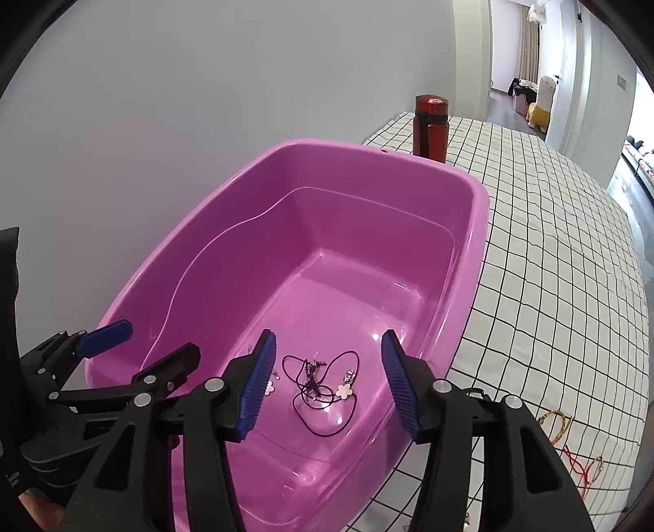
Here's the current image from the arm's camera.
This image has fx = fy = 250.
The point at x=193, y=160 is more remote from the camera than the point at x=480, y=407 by 205 millimeters.
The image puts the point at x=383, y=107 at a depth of 608 millimeters.
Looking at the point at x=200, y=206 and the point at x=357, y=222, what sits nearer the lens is the point at x=200, y=206.
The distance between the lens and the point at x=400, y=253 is 312 millimeters.
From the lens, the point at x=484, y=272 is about 340 millimeters away.
